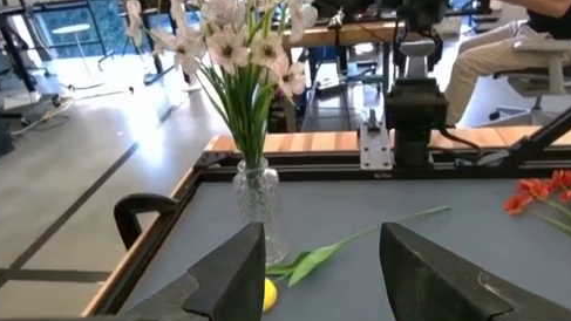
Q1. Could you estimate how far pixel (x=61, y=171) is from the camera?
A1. Approximately 2.7 m.

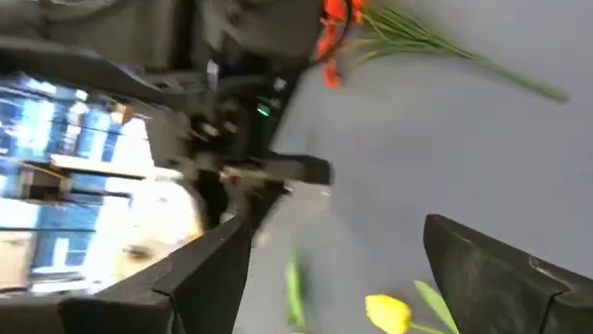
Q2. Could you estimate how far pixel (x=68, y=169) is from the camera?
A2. Approximately 3.4 m.

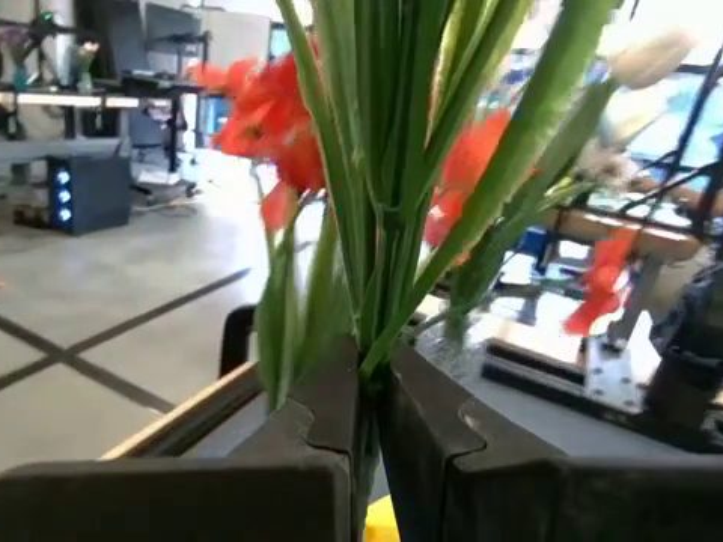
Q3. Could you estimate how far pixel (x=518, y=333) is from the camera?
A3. Approximately 0.7 m.

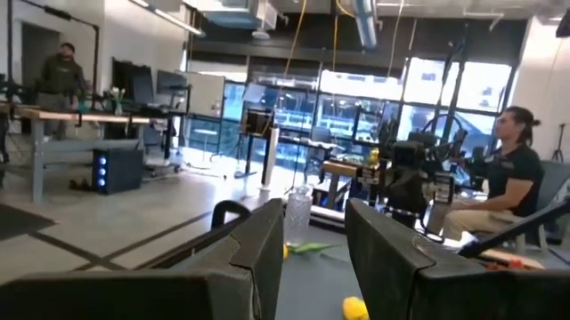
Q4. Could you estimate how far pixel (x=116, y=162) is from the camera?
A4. Approximately 3.1 m.

